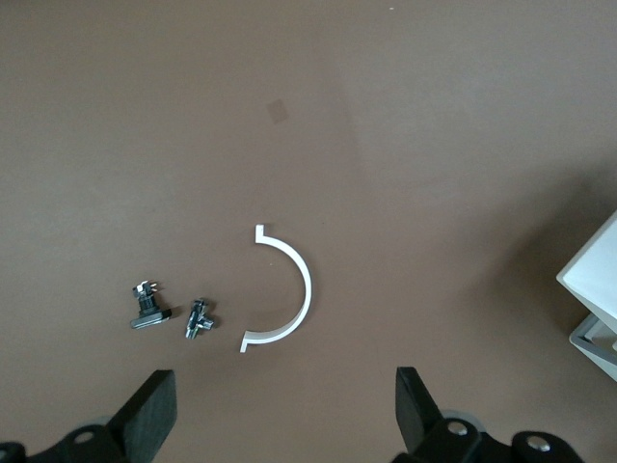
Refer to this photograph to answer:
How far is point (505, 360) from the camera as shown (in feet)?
1.917

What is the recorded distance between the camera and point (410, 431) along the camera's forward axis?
0.428 feet

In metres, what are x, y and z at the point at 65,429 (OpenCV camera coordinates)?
(-0.394, 0.310, 0.593)

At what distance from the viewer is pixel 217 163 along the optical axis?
54.7 centimetres

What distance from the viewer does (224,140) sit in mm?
543

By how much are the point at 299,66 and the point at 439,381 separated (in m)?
0.524

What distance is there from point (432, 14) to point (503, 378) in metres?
0.559

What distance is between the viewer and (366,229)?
560 mm

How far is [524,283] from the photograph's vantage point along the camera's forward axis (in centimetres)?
57.0

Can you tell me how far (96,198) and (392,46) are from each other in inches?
19.10

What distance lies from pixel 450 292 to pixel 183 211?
42.2 cm

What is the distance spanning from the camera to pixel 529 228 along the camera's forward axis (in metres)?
0.561

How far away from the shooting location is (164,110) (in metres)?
0.537

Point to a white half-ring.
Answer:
(308,290)

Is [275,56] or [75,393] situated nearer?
[275,56]

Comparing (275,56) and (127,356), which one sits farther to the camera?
(127,356)

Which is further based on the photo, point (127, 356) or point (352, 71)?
point (127, 356)

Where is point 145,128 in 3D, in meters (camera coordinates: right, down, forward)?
(-0.242, -0.155, 0.540)
